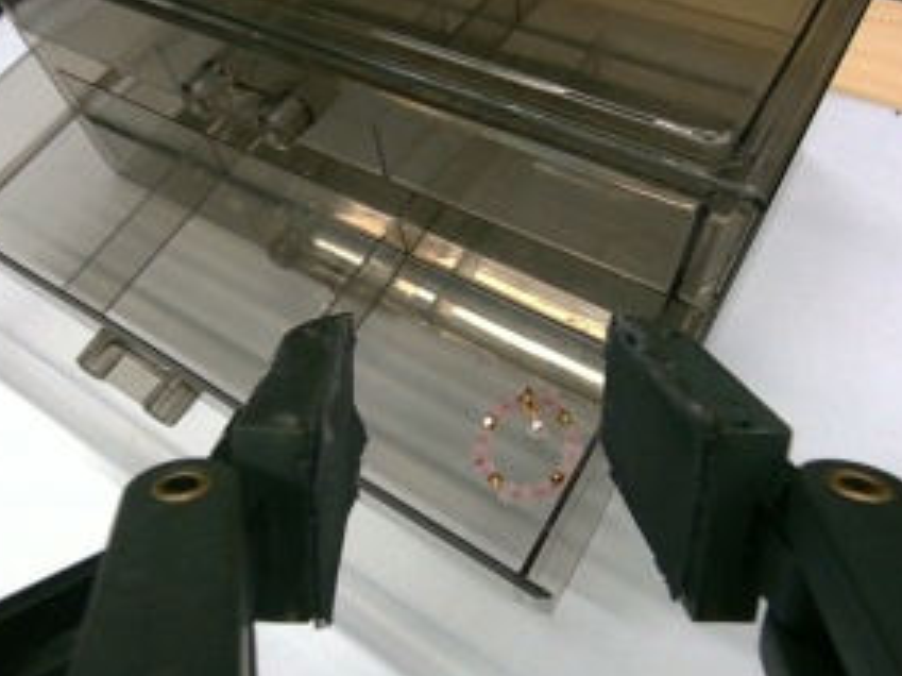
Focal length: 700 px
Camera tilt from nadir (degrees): 31
